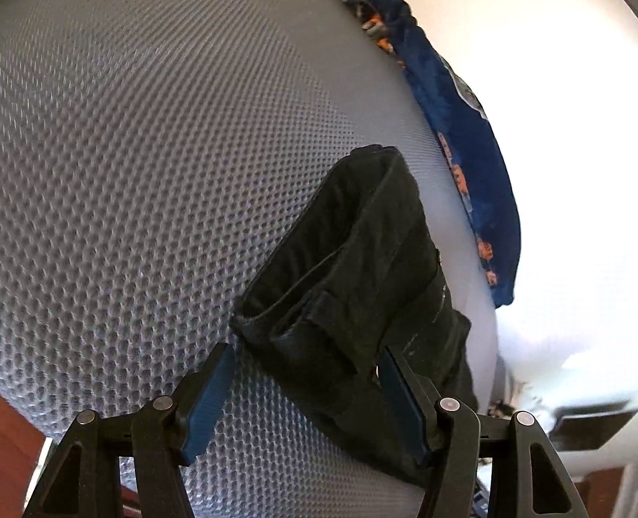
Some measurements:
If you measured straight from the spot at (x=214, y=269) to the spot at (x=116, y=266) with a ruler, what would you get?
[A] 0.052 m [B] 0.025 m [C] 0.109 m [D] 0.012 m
A
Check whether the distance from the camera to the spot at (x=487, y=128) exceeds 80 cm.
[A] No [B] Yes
A
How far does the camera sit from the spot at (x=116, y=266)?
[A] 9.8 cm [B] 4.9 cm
A
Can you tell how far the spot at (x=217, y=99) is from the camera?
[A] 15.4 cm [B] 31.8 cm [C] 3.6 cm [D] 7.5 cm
A
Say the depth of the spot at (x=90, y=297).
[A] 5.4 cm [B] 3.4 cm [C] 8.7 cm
C
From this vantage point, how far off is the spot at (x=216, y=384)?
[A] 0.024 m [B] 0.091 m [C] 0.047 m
B
